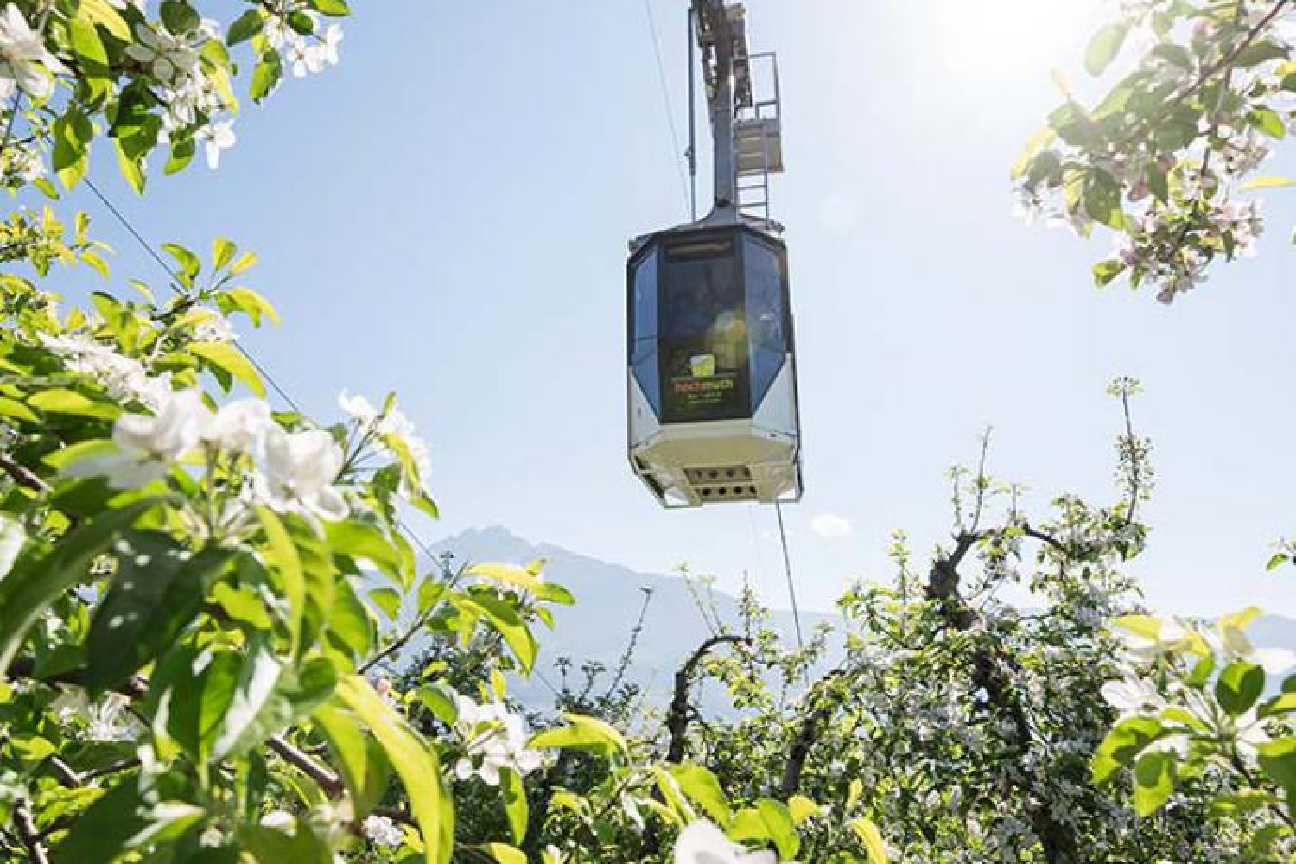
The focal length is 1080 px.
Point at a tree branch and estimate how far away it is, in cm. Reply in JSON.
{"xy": [681, 695], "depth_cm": 290.9}
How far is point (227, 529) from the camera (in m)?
0.828
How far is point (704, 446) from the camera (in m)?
3.020
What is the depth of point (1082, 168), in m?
1.144
